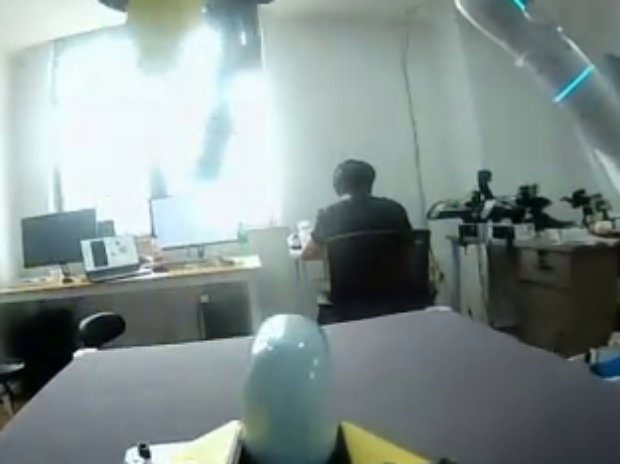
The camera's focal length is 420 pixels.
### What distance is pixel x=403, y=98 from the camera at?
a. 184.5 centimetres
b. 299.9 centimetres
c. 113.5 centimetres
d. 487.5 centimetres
b

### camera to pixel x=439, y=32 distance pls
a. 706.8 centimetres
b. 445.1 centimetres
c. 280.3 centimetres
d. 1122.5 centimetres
c

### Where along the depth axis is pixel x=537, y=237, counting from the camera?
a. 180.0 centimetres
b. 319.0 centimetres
a

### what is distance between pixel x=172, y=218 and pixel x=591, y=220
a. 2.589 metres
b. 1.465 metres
a

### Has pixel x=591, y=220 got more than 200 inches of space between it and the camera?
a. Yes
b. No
b

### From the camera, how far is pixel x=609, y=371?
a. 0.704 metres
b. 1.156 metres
b

